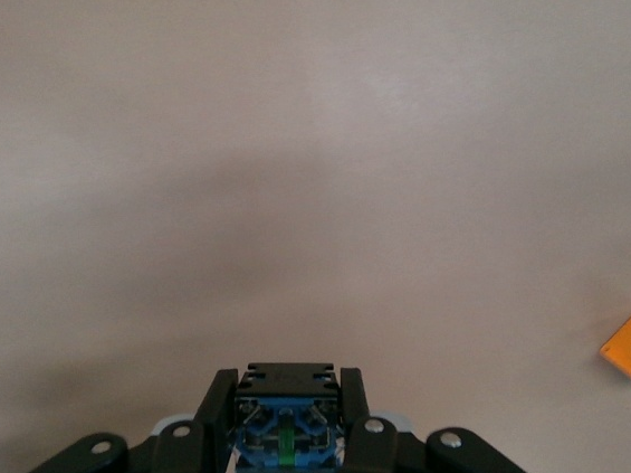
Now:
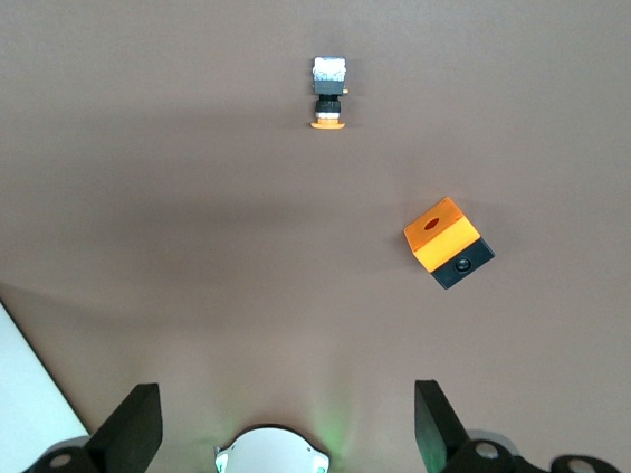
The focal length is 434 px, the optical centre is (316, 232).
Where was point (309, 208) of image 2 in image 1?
[496, 348]
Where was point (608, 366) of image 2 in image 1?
out of view
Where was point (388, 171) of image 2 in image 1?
[575, 294]
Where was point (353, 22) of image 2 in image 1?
[521, 159]
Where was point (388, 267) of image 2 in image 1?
[587, 392]
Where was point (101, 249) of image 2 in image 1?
hidden
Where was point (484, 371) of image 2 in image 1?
out of view
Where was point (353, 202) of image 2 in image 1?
[542, 333]
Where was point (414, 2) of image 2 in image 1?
[582, 128]
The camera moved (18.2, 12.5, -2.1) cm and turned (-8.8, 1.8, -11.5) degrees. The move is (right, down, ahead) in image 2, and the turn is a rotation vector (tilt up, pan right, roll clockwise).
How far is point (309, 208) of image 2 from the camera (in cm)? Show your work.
Same point in image 1: (496, 348)
Lens distortion: small
Without the rotation = (496, 348) rotated by (8.8, -1.8, 11.5) degrees = (456, 309)
Disparity in x = 456 - 309 = 147 px
Pixels from centre = 456 - 316 = 140 px
Depth = (focal length × move right - pixels from centre × move ahead) / disparity = (434 × 18.2 - 140 × (-2.1)) / 147 = (7898.8 - (-294)) / 147 = 8192.8 / 147 = 55.7 cm
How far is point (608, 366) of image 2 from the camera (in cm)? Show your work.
Same point in image 1: out of view, so can't triangulate
Depth by eye ≈ 63.4 cm
